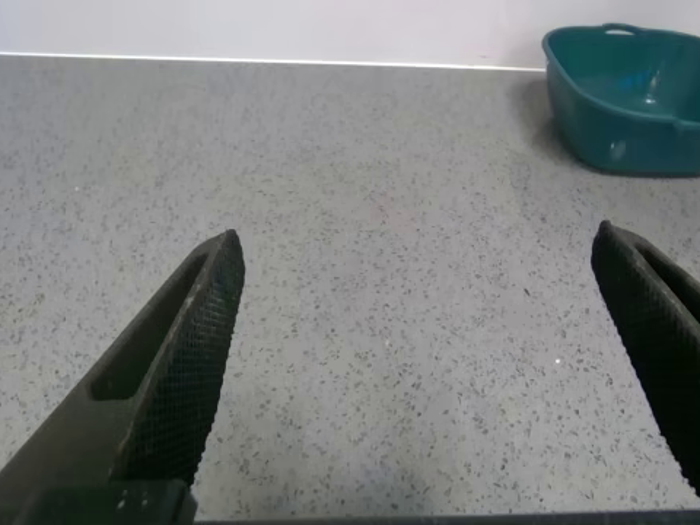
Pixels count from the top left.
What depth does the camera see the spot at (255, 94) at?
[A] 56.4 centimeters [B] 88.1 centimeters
A
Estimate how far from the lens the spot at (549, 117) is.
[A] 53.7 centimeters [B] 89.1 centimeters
A
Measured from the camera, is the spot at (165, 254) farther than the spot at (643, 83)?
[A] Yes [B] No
B
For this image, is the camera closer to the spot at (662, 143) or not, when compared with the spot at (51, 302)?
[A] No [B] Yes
A
